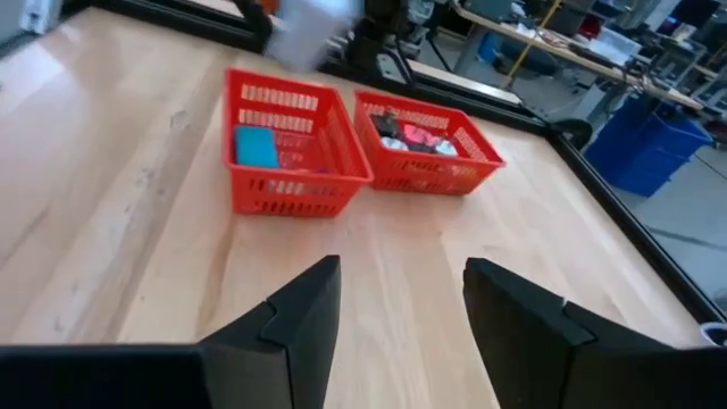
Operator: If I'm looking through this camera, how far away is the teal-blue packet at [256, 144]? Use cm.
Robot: About 34.0 centimetres.
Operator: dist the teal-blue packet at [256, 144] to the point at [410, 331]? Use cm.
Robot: About 21.3 centimetres.
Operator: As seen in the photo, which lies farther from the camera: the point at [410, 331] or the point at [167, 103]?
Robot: The point at [167, 103].
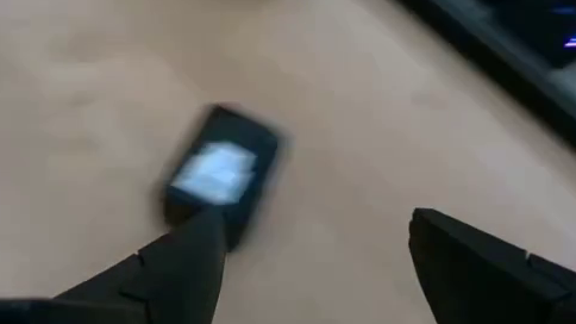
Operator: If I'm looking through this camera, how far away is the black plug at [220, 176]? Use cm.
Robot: About 12.6 centimetres.
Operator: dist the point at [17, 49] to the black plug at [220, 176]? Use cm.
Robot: About 11.0 centimetres.
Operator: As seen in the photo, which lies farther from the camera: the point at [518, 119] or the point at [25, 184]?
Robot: The point at [518, 119].
